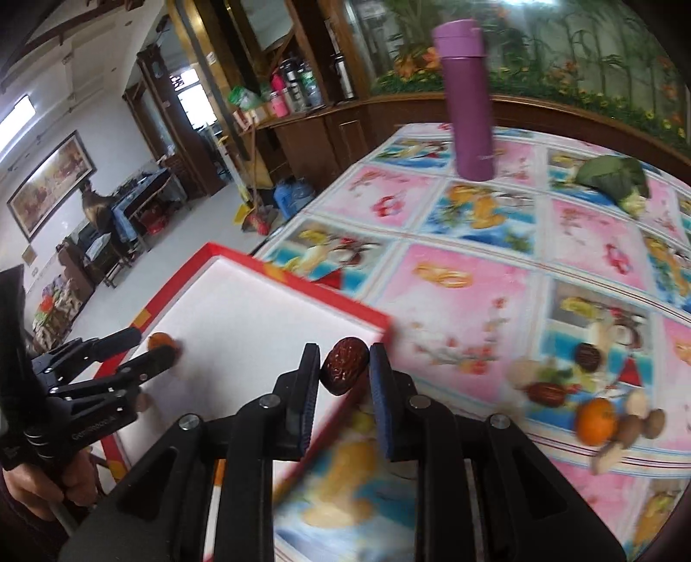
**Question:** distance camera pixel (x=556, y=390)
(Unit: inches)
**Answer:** 4.8

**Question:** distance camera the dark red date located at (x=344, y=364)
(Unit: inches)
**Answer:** 4.5

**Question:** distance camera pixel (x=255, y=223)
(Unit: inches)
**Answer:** 77.9

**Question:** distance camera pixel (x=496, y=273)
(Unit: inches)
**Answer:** 8.2

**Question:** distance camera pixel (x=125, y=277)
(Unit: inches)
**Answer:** 98.6

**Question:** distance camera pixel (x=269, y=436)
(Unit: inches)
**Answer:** 2.6

